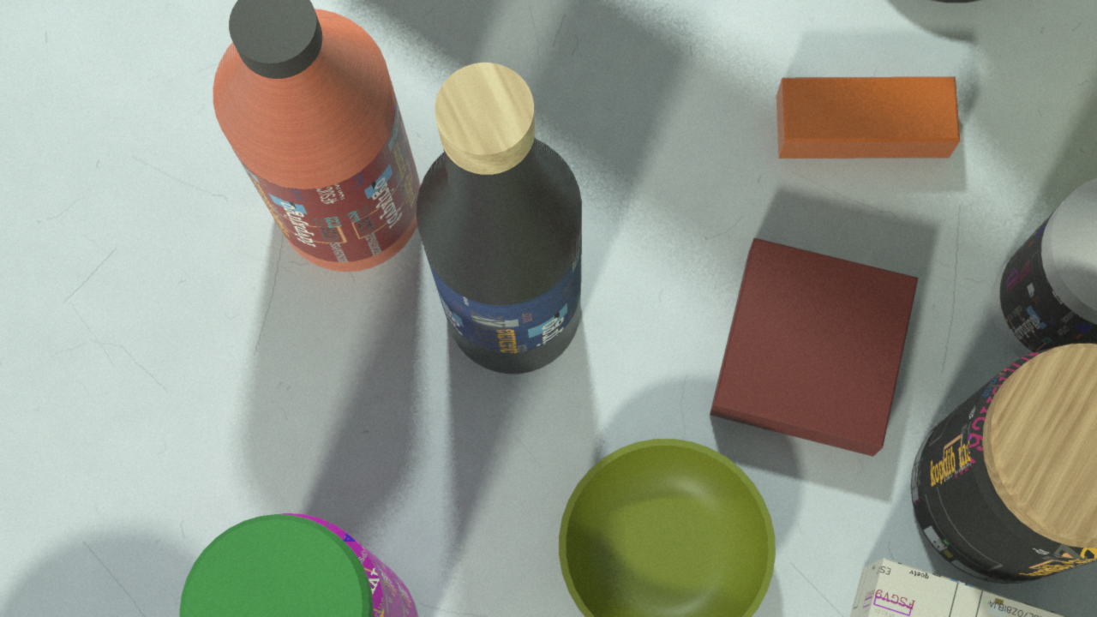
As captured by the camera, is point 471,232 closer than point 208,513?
Yes

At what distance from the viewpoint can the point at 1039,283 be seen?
613mm

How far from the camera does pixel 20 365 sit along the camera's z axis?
68.1 cm

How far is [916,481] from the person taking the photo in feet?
2.11

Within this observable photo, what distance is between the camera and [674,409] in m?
0.67

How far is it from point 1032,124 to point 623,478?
25.2 centimetres

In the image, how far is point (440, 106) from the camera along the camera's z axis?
0.46 metres

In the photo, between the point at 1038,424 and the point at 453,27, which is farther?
the point at 453,27

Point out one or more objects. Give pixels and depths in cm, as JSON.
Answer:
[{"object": "box", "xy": [815, 347], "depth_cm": 65.3}]

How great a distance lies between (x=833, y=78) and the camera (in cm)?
68.6

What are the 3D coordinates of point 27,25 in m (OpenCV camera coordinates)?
(-0.247, -0.134, 0.724)

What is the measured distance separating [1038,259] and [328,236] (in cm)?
29.0

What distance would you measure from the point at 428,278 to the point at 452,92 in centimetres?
23.3

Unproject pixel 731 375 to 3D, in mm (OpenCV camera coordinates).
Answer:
(78, 29, 650)

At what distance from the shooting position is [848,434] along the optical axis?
64.3 cm

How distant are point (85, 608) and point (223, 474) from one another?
80 millimetres

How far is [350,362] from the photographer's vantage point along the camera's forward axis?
2.226 ft

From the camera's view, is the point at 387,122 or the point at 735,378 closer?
the point at 387,122
